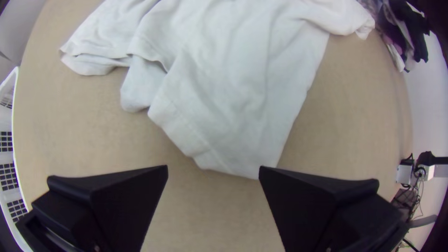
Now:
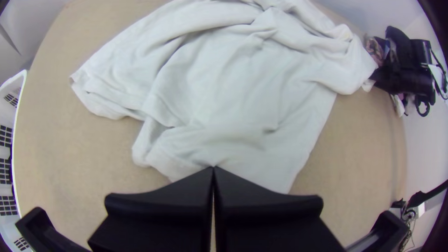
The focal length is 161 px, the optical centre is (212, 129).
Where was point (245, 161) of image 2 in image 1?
[239, 92]
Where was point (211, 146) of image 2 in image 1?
[200, 78]
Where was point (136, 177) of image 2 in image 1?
[126, 125]
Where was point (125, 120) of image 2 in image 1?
[113, 72]
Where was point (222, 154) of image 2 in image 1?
[214, 86]
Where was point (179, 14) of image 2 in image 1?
out of view
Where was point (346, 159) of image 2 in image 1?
[349, 100]
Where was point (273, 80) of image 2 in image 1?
[260, 18]
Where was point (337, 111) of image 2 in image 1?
[333, 51]
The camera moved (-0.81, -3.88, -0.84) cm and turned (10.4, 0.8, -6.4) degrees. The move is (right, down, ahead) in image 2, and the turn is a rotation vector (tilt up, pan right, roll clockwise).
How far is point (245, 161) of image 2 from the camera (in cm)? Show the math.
Match in image 1: (239, 92)
Lens distortion: small
Without the rotation = (239, 92) rotated by (-10.4, -0.8, 6.4) degrees = (238, 125)
Parallax in y = 125 − 161 = -36 px
Pixels from centre = 125 − 129 = -4 px
Depth = (focal length × move down − pixels from centre × move ahead) / parallax = (161 × (-3.88) − (-4) × (-0.84)) / (-36) = (-624.68 − 3.36) / (-36) = -628.04 / (-36) = 17.4 cm
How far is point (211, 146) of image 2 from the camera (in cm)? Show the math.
Match in image 1: (200, 78)
Lens distortion: small
Without the rotation = (200, 78) rotated by (-10.4, -0.8, 6.4) degrees = (202, 108)
Parallax in y = 108 − 146 = -38 px
Pixels from centre = 108 − 129 = -21 px
Depth = (focal length × move down − pixels from centre × move ahead) / parallax = (161 × (-3.88) − (-21) × (-0.84)) / (-38) = (-624.68 − 17.64) / (-38) = -642.32 / (-38) = 16.9 cm
